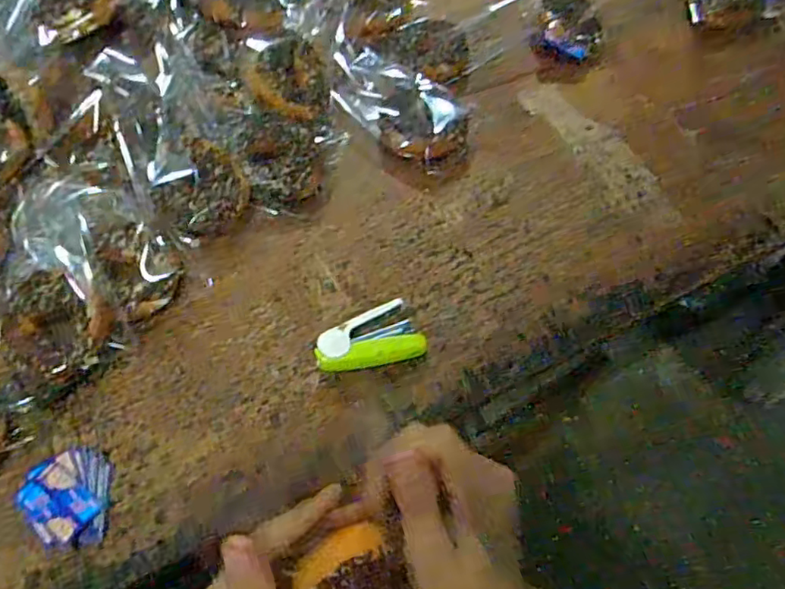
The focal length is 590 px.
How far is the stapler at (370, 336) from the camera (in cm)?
47.5
